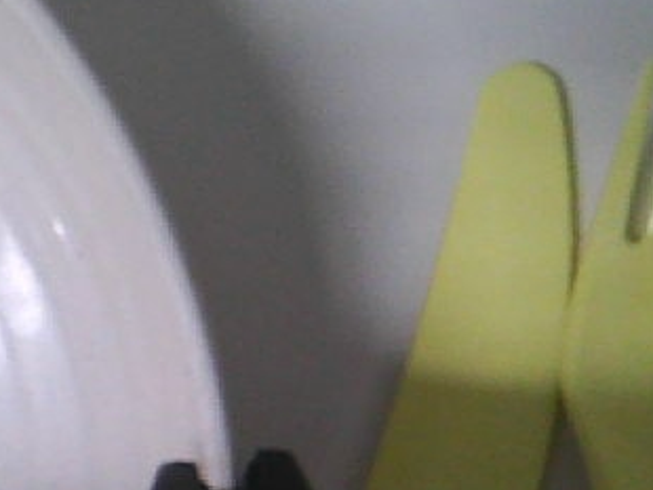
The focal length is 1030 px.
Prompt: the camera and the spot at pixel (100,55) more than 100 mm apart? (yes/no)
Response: yes

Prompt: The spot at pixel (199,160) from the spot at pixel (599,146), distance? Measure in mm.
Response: 60

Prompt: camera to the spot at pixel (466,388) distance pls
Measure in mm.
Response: 146

